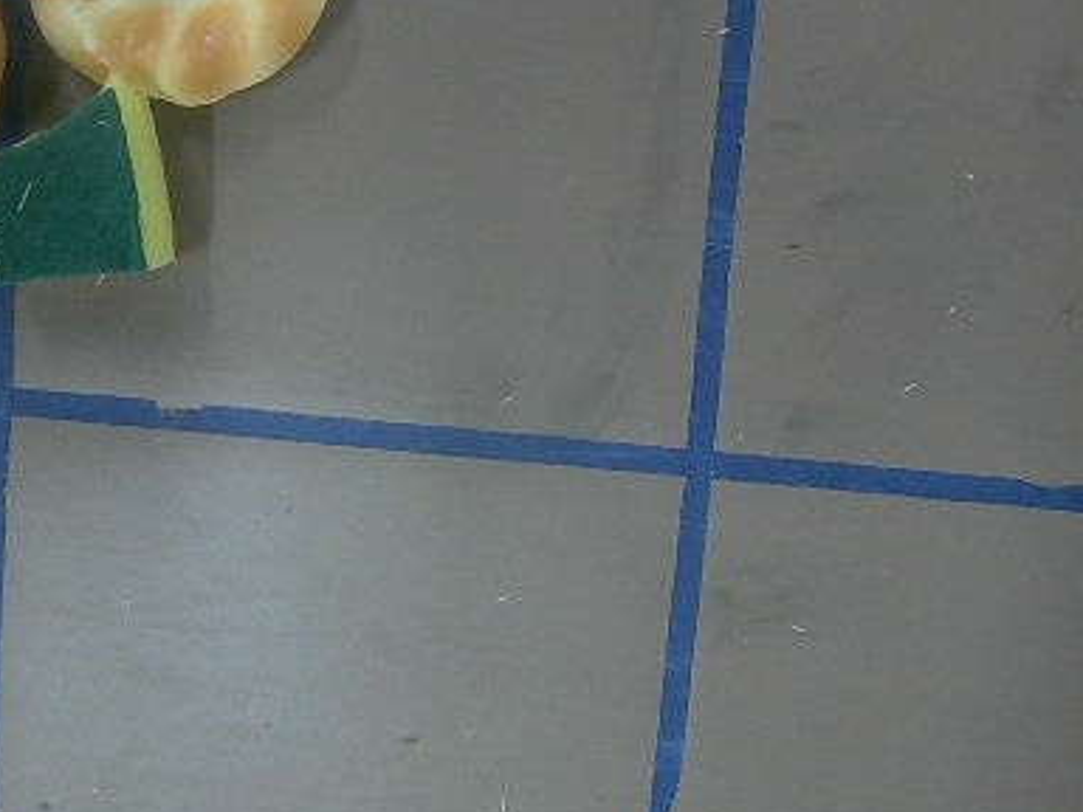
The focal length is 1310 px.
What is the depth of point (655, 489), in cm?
46.1
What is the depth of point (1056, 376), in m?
0.46
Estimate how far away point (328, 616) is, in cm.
46.3
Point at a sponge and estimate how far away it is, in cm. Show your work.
Pixel: (71, 204)
Endpoints: (54, 124), (73, 275)
Apparent size = sqrt((73 - 54)^2 + (275 - 124)^2) = 152 px
True size ≈ 4.8 cm
Distance = focal length * true size / apparent size = 1310 * 4.8 / 152 = 41.4 cm
